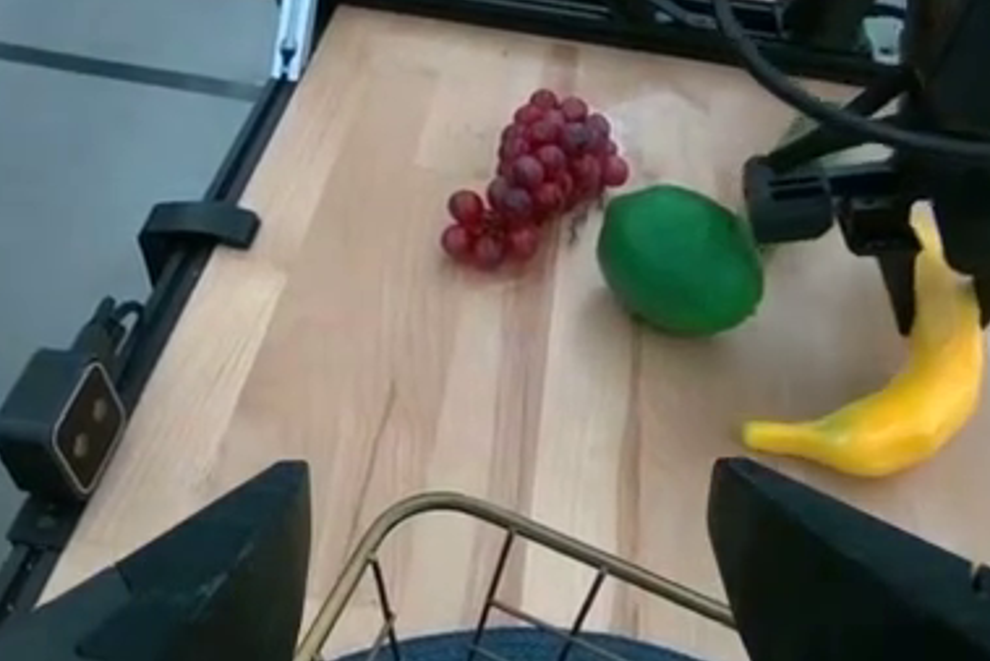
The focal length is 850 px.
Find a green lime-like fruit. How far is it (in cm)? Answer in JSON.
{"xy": [675, 246], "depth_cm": 40.3}
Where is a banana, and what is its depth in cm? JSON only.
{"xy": [897, 424], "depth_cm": 37.5}
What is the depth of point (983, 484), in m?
0.392
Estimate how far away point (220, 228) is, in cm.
45.7
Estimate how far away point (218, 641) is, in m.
0.072
